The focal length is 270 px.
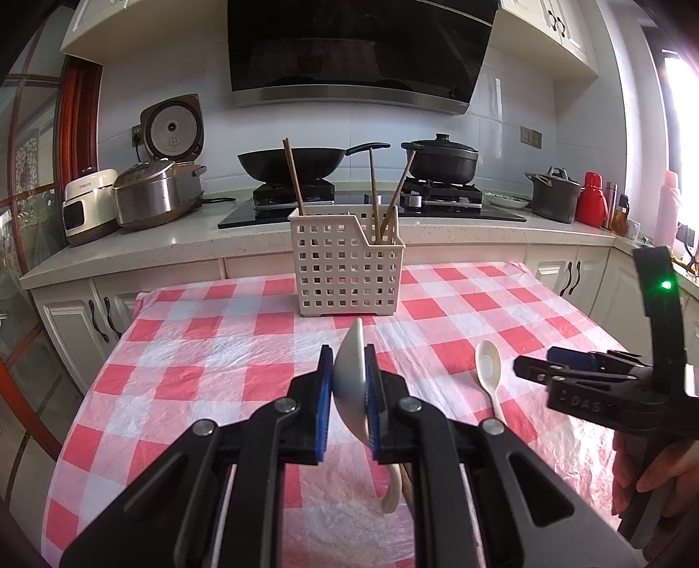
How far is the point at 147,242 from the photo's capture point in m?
0.473

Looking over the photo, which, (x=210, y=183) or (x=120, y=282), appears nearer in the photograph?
(x=120, y=282)

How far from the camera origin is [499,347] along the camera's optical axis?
316 mm

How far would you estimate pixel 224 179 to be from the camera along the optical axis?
3.028 ft

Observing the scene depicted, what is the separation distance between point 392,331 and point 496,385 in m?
0.157

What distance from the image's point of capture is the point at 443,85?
2.505ft

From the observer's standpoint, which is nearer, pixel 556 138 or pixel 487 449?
pixel 487 449

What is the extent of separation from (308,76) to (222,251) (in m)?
0.697

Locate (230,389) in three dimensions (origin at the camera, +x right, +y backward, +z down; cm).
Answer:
(-12.7, -25.9, 11.1)

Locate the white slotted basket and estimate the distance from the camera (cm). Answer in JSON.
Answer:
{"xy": [347, 267], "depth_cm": 35.6}

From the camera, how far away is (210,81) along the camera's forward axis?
719 millimetres

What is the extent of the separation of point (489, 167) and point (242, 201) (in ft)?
3.664

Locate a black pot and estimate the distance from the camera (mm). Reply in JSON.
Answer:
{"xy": [439, 162], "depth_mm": 682}

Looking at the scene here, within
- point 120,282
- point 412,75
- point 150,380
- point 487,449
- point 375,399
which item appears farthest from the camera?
point 412,75

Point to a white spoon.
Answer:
(350,367)

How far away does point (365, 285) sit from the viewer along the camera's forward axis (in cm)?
36.9

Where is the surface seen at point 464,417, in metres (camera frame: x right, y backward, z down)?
(0.112, -0.223, 0.127)

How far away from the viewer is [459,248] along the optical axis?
1.844ft

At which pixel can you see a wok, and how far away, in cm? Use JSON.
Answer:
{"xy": [317, 164], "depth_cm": 63.2}

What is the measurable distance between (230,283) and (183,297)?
0.100 meters

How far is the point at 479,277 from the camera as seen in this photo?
0.514 metres
